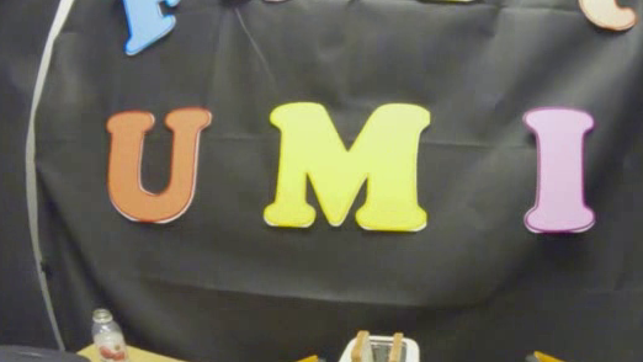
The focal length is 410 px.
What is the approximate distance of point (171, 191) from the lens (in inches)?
36.60

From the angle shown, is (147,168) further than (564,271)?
Yes

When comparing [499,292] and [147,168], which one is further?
[147,168]

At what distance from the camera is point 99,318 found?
2.067 feet

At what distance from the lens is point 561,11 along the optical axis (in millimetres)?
800

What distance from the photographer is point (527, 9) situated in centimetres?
81.9

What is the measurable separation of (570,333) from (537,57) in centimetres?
75.8

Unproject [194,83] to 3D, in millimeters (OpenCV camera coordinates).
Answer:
(-332, -277, 942)

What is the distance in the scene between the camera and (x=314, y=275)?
85.6 centimetres

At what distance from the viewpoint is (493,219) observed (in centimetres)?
78.5

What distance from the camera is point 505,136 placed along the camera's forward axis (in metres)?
0.806

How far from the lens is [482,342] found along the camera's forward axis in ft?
2.505

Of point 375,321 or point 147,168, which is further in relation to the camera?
point 147,168

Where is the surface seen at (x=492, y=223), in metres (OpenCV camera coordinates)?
(0.361, 0.102, 0.786)

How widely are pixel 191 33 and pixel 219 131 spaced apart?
331 millimetres

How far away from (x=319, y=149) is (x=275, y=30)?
36.7 centimetres

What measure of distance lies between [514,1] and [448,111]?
396 mm

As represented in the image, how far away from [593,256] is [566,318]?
0.176 meters

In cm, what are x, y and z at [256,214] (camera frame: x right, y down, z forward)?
(-14.9, 8.4, 89.1)

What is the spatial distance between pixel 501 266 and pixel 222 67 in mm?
844

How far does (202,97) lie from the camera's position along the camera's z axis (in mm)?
934
